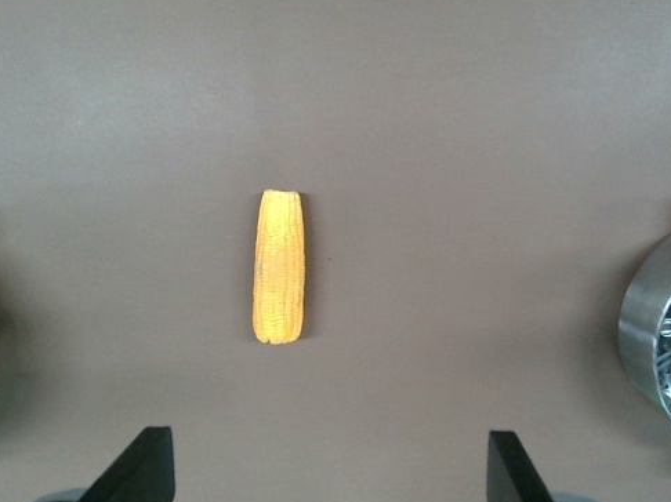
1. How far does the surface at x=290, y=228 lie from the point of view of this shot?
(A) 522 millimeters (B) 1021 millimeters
A
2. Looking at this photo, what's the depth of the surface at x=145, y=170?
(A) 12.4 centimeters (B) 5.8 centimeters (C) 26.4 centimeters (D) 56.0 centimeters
D
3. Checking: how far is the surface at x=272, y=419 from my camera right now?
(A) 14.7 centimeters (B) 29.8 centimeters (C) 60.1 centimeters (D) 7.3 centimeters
C
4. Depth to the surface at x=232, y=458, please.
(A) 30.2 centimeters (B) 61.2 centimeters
B
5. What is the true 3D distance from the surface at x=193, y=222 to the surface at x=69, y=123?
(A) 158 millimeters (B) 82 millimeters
A
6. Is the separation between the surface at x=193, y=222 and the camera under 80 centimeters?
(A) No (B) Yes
B
